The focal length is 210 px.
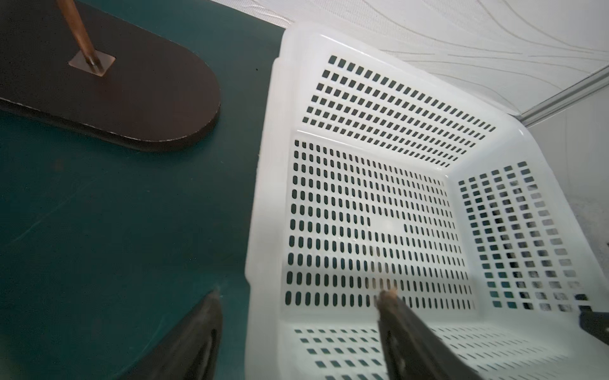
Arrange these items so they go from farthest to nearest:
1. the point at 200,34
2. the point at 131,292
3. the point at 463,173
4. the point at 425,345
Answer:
the point at 463,173, the point at 200,34, the point at 131,292, the point at 425,345

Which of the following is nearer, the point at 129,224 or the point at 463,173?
the point at 129,224

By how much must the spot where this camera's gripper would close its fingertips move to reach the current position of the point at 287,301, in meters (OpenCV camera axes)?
(-0.014, 0.049, 0.099)

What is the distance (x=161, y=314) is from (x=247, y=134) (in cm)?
17.2

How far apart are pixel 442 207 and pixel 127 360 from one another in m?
0.373

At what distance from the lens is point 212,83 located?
228 millimetres

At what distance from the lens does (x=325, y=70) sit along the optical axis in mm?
200

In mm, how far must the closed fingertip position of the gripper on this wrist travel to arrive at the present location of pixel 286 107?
112

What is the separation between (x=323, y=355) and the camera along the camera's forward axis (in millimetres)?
158

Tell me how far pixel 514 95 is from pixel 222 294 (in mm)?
736

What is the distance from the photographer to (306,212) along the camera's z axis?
0.229 meters

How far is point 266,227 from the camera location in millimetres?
111

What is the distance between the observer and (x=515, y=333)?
242 mm

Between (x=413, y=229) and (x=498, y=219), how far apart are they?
11.8 centimetres

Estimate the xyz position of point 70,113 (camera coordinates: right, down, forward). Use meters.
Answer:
(-0.184, -0.055, 0.169)

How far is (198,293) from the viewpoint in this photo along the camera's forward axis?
6.74 inches

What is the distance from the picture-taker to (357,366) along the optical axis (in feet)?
0.500

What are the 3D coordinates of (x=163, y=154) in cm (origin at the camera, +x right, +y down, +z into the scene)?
(-13.1, -2.8, 20.0)

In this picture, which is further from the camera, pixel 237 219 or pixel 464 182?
pixel 464 182

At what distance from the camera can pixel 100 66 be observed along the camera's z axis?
190mm

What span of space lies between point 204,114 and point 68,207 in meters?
0.125

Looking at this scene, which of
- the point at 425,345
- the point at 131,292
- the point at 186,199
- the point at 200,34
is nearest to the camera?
the point at 425,345

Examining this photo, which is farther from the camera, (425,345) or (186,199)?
(186,199)

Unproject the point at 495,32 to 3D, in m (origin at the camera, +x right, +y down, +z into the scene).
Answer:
(0.353, -0.264, 0.388)

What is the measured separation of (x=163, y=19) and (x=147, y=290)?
0.286m

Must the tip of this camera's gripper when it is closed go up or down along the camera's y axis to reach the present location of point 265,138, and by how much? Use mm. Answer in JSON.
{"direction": "up", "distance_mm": 78}

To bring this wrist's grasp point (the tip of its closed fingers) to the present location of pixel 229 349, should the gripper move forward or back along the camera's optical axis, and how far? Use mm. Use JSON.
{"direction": "forward", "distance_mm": 70}
